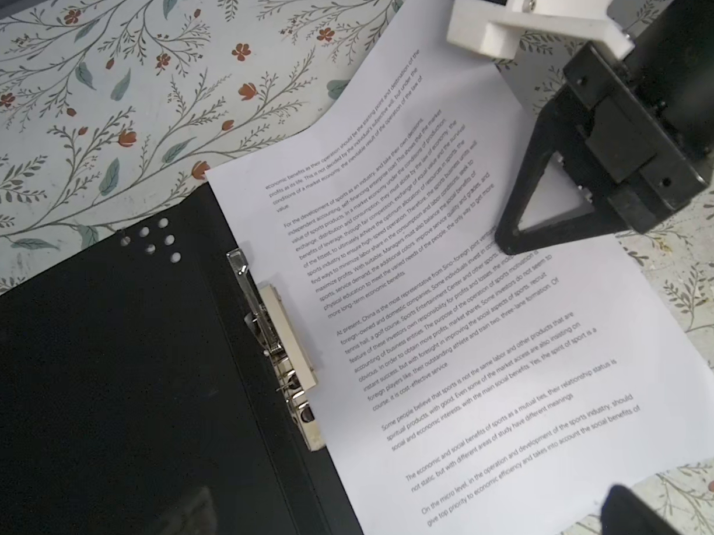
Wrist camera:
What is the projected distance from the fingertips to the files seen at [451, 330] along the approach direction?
6.3 in
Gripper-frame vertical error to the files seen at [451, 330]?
Down 2.2 in
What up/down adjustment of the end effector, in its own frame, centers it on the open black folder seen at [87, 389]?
Down 3.8 in
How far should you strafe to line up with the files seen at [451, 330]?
Right 1.3 in
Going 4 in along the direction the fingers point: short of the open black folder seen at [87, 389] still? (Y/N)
Y
